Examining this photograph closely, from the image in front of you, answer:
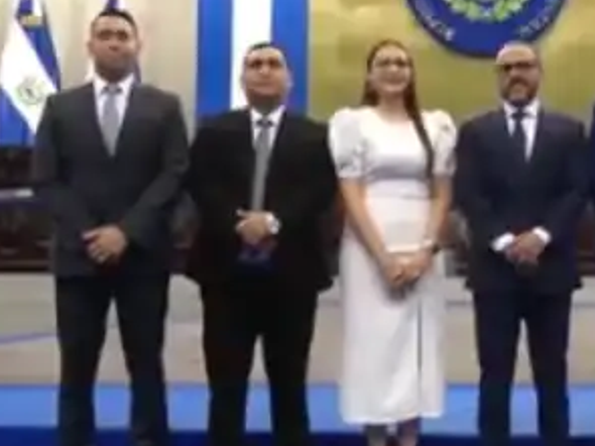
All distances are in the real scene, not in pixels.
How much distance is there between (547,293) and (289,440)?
2.71 ft

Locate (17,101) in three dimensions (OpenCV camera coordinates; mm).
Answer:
(-2270, -991, 10318)

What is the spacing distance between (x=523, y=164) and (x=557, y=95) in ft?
24.2

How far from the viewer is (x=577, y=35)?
34.2 ft

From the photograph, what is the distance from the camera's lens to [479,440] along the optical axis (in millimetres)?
3637

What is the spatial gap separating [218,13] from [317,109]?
118 centimetres

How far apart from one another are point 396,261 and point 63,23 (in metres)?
8.60

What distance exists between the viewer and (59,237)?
3.36 meters

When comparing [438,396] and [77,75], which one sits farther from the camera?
[77,75]

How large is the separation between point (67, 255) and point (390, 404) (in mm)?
953

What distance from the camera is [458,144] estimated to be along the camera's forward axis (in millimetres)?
3386

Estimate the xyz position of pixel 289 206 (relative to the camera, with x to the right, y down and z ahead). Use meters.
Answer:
(-0.02, -0.04, 3.40)

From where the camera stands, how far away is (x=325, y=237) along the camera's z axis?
3.47m

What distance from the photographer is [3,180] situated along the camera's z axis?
7.24 m

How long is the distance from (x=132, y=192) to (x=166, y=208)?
107mm

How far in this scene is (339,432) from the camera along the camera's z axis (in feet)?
12.6

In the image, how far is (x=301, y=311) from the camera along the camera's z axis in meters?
3.41

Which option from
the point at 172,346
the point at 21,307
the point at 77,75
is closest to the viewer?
the point at 172,346

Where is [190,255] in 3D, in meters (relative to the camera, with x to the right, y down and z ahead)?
(-0.29, 0.09, 3.47)

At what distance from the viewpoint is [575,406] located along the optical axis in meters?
4.53

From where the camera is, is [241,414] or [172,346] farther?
[172,346]

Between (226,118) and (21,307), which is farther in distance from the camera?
(21,307)

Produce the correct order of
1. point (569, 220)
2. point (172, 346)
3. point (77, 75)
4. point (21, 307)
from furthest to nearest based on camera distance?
point (77, 75) > point (21, 307) > point (172, 346) > point (569, 220)
